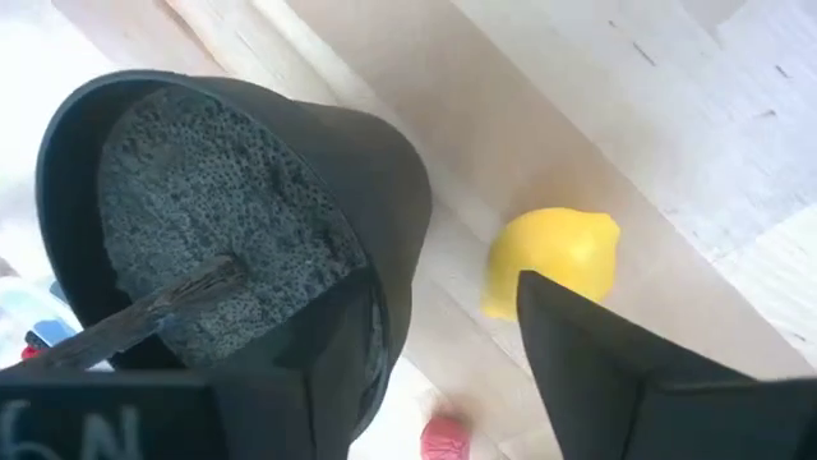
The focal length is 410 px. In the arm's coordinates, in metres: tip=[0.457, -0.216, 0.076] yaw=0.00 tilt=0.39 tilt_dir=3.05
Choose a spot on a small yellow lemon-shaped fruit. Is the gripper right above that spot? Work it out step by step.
Small yellow lemon-shaped fruit: pixel (557, 242)
Going straight down, the gripper lands at: (504, 215)
Gap right in the image ≈ 0.024 m
Gap up in the image ≈ 0.003 m
Image right, in the arm's axes = (cos(yaw), sin(yaw)) = (cos(0.00), sin(0.00)) = (1.000, 0.000)
Image up, in the arm's axes = (-sin(yaw), cos(yaw)) = (0.000, 1.000)
Move = gap right × image right + gap up × image up = 0.024 × (1.000, 0.000) + 0.003 × (0.000, 1.000) = (0.024, 0.003) m
Target = tip + move = (0.457, -0.216) + (0.024, 0.003) = (0.481, -0.213) m
Distance to move = √(0.024² + 0.003²) = 0.024 m
Lined up (within 0.02 m)? 0.024 ≥ 0.02, so no
